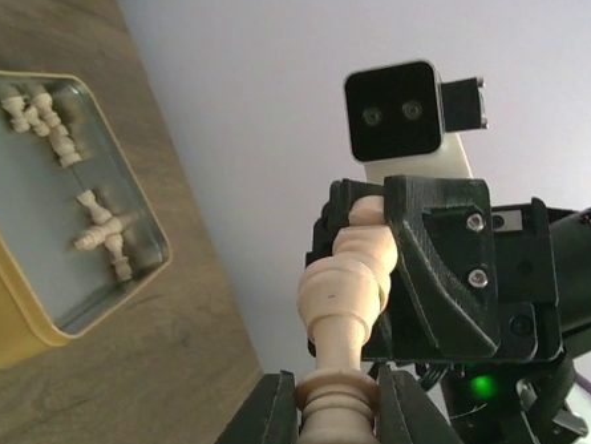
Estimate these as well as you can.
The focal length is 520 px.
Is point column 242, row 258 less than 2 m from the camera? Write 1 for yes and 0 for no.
1

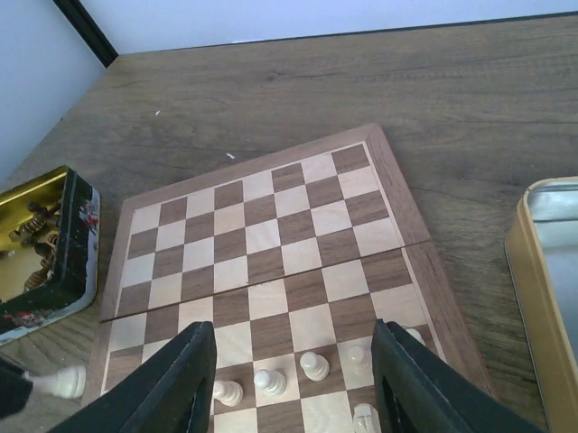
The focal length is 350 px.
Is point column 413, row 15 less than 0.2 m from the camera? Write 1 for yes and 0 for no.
0

